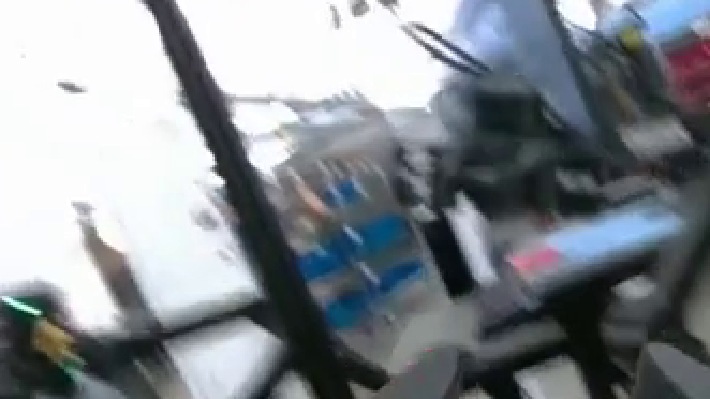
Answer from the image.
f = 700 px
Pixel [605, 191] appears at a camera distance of 0.55 metres.
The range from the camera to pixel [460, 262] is 2.02 metres.
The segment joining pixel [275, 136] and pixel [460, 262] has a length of 2.67 metres.
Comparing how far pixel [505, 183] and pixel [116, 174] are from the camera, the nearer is pixel [505, 183].
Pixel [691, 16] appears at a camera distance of 4.37 metres.
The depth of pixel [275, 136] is 4.51 metres.
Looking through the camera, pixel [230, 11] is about 4.53 metres away.
